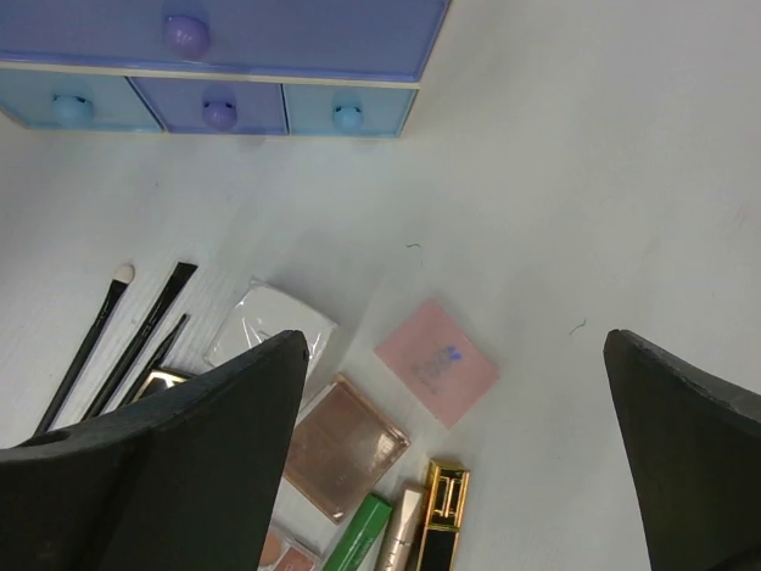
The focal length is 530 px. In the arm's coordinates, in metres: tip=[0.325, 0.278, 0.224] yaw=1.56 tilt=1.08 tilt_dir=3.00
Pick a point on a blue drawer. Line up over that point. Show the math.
Blue drawer: at (54, 101)
Spot straight below the gripper: (380, 359)
Error right in the picture ≈ -0.183 m
Error up in the picture ≈ 0.135 m
Picture right, in the arm's axes = (cos(yaw), sin(yaw)) = (cos(1.56), sin(1.56)) = (0.011, 1.000)
Picture up, in the arm's axes = (-sin(yaw), cos(yaw)) = (-1.000, 0.011)
Move = error right · picture right + error up · picture up = -0.183 · (0.011, 1.000) + 0.135 · (-1.000, 0.011) = (-0.137, -0.182) m
Target = tip + move = (0.325, 0.278) + (-0.137, -0.182) = (0.188, 0.096) m
Length of the move = √((-0.137)² + (-0.182)²) = 0.228 m
Lined up already (within 0.02 m)? 0.228 ≥ 0.02, so no
